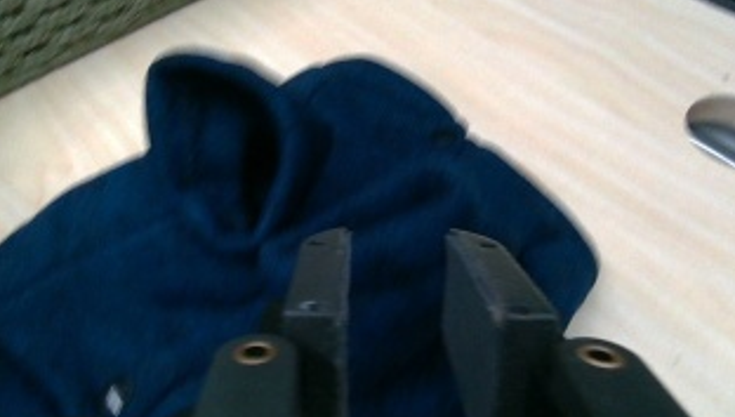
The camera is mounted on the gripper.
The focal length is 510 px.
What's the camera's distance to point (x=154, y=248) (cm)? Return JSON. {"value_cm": 21}
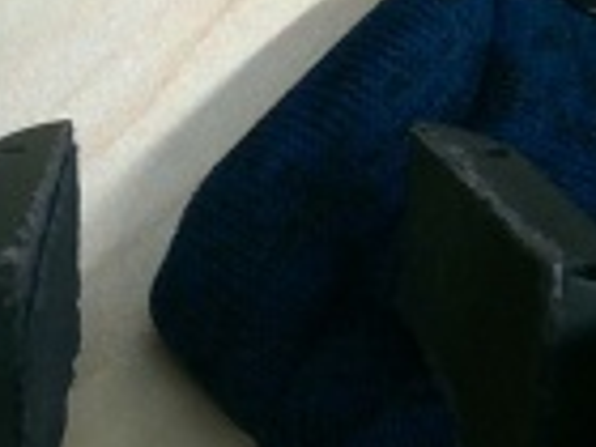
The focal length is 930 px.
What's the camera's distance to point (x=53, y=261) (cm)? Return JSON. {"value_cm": 9}
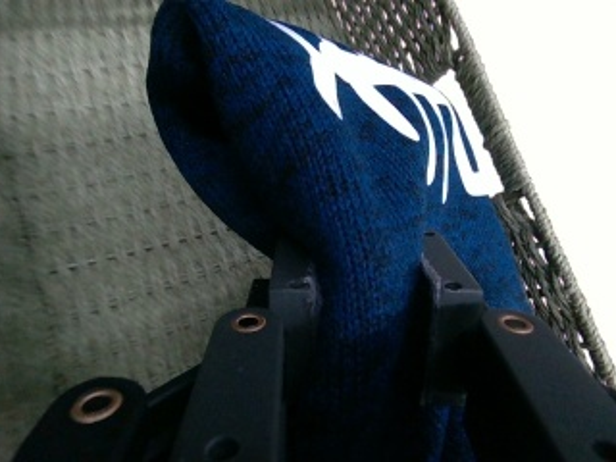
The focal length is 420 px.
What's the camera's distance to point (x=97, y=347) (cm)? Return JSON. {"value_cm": 25}
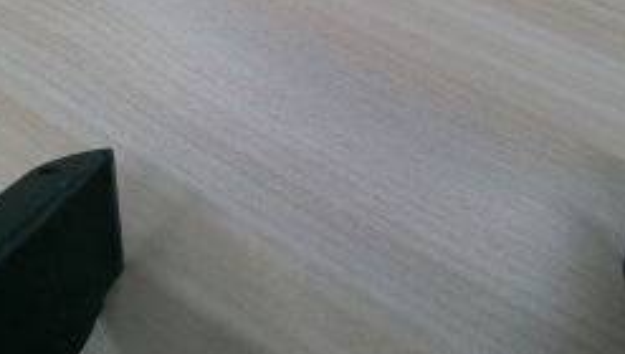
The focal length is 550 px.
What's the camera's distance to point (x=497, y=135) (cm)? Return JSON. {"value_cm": 11}
